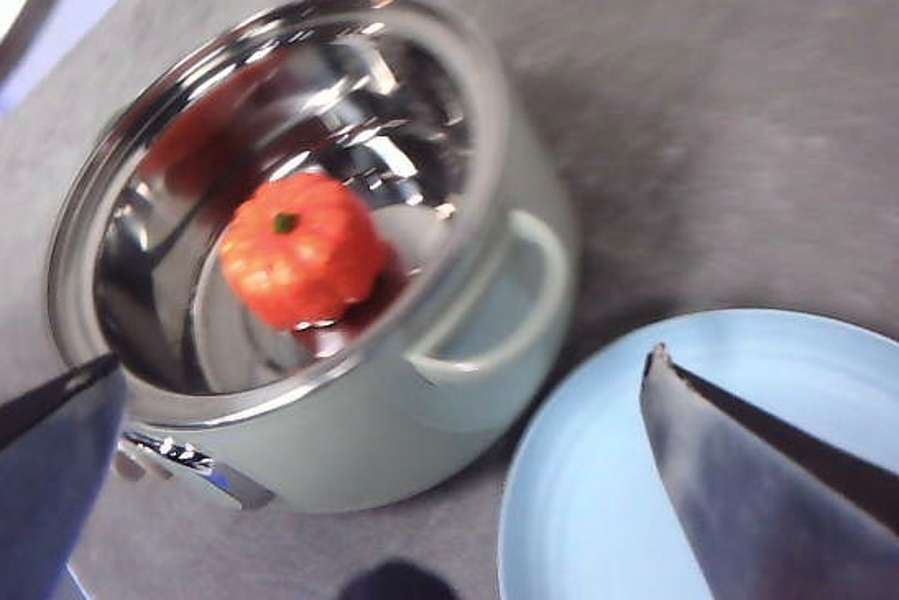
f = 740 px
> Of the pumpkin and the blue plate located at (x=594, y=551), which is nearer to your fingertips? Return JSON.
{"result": "blue plate"}
